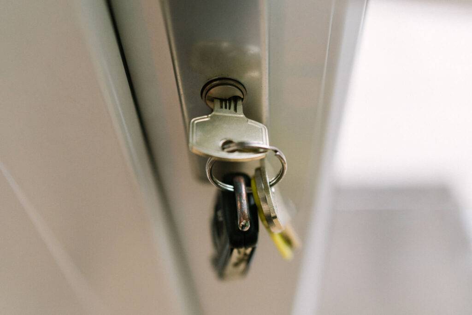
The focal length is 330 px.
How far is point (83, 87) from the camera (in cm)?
10.3
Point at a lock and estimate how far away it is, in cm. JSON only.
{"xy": [222, 91], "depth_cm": 11.3}
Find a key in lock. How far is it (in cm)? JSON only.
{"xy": [225, 124], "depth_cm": 10.6}
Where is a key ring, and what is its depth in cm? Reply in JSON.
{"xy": [250, 148], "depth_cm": 9.9}
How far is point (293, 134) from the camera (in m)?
0.136
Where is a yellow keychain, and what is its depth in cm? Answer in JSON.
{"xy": [280, 237], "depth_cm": 13.5}
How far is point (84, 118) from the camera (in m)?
0.109
